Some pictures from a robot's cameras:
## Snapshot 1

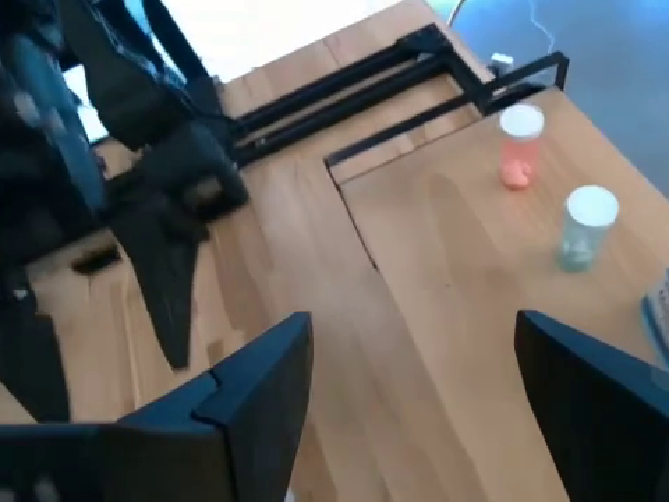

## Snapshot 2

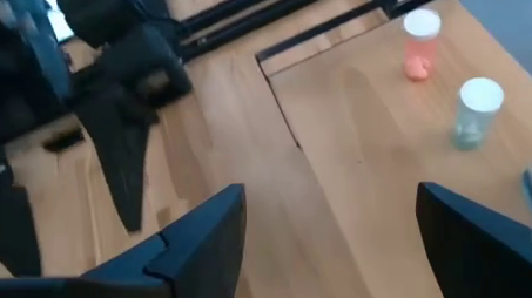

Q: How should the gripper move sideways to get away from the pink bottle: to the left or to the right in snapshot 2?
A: left
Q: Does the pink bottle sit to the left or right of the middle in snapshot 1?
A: right
